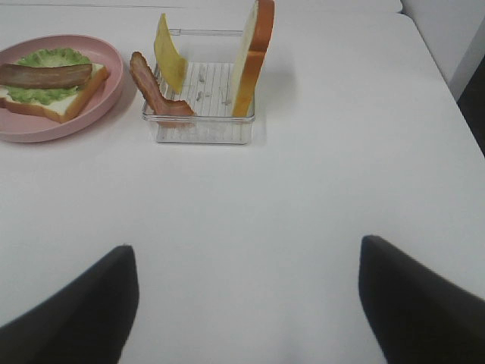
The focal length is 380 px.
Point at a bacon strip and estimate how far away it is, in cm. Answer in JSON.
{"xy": [142, 75], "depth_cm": 43.7}
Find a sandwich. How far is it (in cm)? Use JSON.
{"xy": [51, 83], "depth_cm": 50.0}
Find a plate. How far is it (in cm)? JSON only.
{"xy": [17, 128], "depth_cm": 48.6}
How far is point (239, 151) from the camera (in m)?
0.468
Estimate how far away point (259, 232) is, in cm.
39.4
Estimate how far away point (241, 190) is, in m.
0.429
